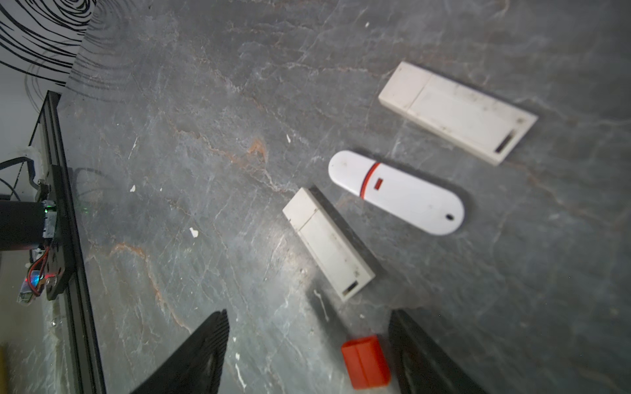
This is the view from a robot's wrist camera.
How far apart are the fingertips and the white rectangular usb drive at (347, 271) in centimetres?
2.6 cm
